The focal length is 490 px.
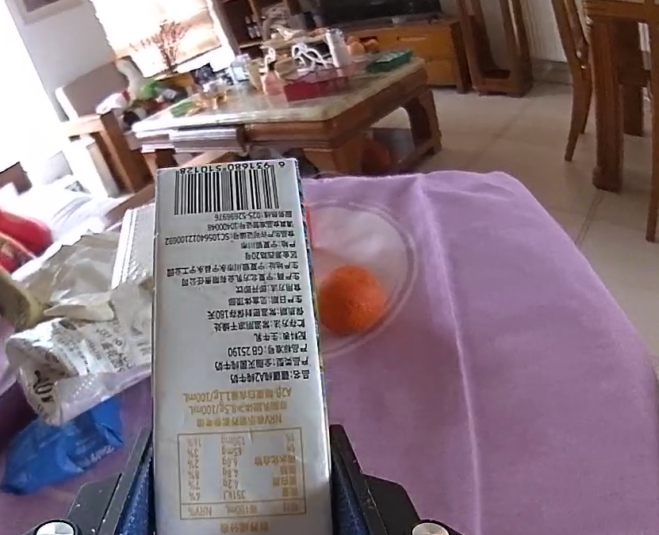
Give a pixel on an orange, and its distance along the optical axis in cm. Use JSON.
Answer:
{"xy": [353, 299], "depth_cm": 25.9}

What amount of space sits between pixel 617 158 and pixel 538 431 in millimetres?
1872

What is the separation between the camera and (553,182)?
185.5 cm

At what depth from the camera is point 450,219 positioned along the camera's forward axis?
1.097 ft

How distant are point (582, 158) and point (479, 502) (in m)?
2.200

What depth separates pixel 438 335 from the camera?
0.251 meters

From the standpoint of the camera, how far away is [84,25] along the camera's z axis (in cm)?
311.3

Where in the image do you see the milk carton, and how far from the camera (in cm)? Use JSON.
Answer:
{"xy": [236, 399], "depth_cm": 9.2}

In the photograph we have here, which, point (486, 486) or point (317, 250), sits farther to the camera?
point (317, 250)

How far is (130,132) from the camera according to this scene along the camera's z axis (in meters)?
2.606

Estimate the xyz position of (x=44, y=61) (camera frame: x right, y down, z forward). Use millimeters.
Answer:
(-1977, -1591, 2925)

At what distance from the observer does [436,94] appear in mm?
3094

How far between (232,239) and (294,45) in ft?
7.878

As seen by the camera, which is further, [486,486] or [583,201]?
[583,201]

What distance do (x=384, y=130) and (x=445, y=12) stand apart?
56.61 inches

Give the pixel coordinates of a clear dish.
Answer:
(395, 240)

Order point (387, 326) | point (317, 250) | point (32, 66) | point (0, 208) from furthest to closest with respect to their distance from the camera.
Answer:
point (32, 66) > point (0, 208) > point (317, 250) > point (387, 326)

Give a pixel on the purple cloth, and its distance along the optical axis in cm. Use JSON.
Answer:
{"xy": [486, 399], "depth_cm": 21.0}

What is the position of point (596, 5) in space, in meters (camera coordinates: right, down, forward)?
(0.959, -0.913, 1.336)

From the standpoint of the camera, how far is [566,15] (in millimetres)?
1644

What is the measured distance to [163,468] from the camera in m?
0.088
